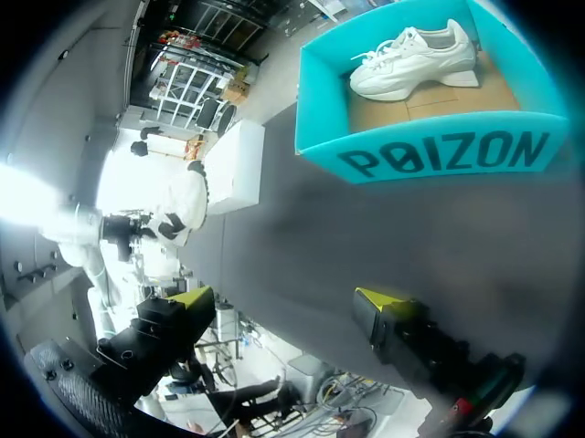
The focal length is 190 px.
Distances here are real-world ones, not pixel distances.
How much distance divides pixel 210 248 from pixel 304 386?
1.028m

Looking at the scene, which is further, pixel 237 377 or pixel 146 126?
pixel 146 126

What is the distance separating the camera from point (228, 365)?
7.583 feet

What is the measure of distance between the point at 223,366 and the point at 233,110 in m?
3.607

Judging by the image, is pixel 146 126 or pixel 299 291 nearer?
pixel 299 291

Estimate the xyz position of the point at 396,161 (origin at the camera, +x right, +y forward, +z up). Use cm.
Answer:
(14.9, 22.3, 8.2)

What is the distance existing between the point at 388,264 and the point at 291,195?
0.297 meters

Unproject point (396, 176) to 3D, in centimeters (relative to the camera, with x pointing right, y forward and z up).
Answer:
(18.1, 27.6, 7.4)

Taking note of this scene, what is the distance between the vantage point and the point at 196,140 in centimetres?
427.0

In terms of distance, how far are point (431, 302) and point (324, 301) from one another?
0.737 feet

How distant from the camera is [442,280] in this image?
212mm

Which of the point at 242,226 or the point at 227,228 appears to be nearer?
the point at 242,226

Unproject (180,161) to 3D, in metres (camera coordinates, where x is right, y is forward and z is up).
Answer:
(-2.683, 4.212, 1.511)

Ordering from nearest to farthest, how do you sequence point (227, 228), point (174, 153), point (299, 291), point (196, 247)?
point (299, 291), point (227, 228), point (196, 247), point (174, 153)

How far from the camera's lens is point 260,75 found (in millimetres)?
2586

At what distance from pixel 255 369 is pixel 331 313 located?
2.200 meters

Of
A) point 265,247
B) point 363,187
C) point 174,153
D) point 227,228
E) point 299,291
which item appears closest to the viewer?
point 363,187

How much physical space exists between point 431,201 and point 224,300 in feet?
7.935

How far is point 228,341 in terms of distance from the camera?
189.3cm

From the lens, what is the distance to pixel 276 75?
2188 millimetres

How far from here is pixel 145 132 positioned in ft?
11.477

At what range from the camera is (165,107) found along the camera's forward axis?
3551 millimetres

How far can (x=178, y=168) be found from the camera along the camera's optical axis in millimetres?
4184
